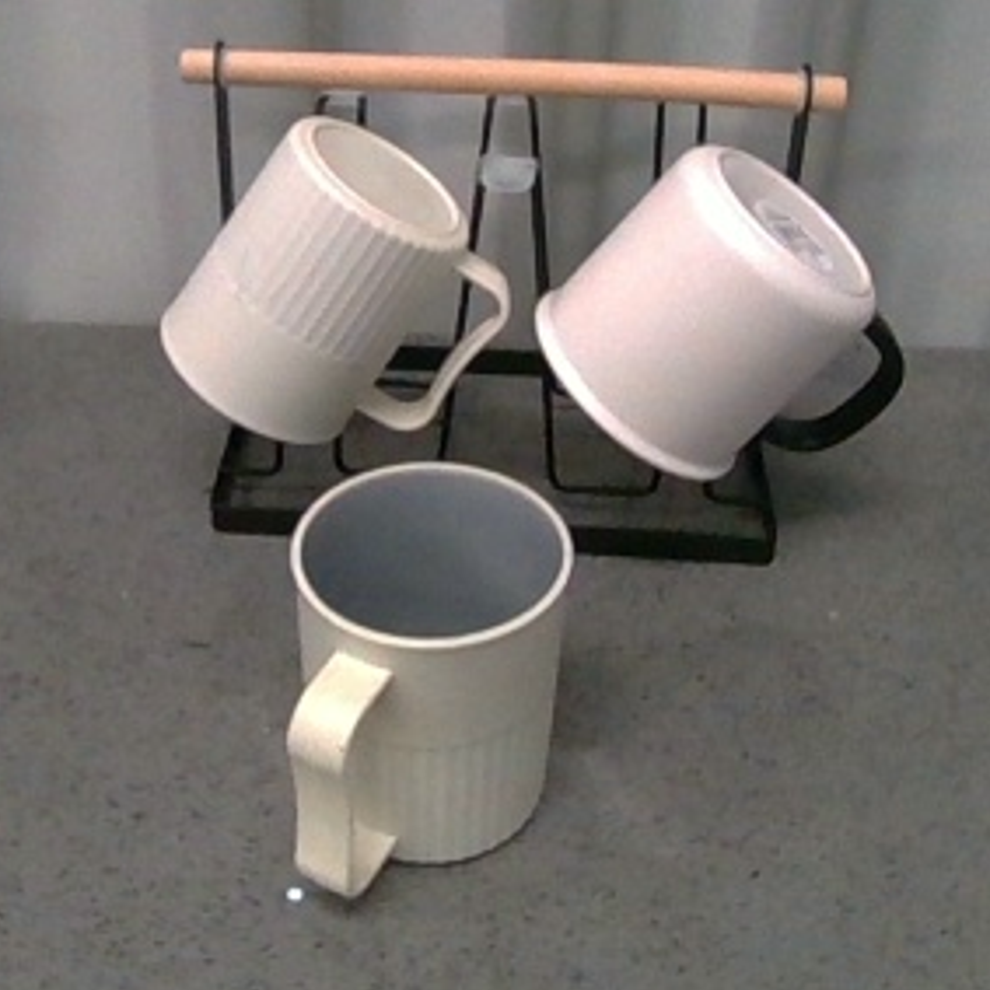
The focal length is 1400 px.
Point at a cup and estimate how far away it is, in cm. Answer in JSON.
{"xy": [432, 666], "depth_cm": 37.8}
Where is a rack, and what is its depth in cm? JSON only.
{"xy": [638, 522], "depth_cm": 56.7}
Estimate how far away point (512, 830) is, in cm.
43.1
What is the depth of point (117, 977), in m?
0.393
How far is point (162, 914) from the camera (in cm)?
41.1
